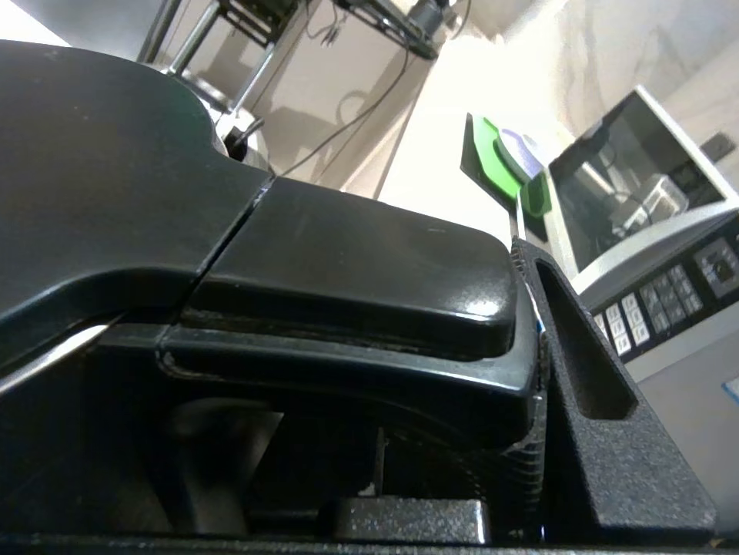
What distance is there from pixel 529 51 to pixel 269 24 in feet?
2.192

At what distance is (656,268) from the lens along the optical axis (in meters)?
0.474

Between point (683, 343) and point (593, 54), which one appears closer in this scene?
point (683, 343)

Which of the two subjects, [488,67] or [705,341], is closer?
[705,341]

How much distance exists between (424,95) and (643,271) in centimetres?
58.2

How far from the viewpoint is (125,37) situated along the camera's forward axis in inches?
55.85

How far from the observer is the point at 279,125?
5.093 ft

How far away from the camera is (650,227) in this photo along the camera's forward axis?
0.486 m

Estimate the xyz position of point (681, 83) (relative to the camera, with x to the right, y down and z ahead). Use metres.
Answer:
(0.827, -0.514, 1.235)

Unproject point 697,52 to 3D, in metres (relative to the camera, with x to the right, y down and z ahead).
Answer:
(0.838, -0.574, 1.186)

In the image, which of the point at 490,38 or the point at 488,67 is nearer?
the point at 488,67

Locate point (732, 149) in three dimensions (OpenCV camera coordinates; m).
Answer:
(0.752, -0.266, 0.955)

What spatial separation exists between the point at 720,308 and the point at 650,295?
75mm

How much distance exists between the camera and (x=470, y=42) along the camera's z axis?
4.488 feet

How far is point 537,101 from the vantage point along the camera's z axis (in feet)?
4.403

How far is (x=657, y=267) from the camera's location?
47.4 cm

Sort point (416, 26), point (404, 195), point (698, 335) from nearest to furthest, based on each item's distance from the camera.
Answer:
1. point (698, 335)
2. point (404, 195)
3. point (416, 26)

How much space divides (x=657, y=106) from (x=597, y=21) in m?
0.742

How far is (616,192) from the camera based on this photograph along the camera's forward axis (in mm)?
607

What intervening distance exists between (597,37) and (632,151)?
788 mm

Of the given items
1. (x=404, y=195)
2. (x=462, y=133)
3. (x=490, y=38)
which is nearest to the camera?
(x=404, y=195)

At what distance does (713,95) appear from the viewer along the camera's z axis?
1103mm

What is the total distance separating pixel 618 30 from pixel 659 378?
3.658 feet
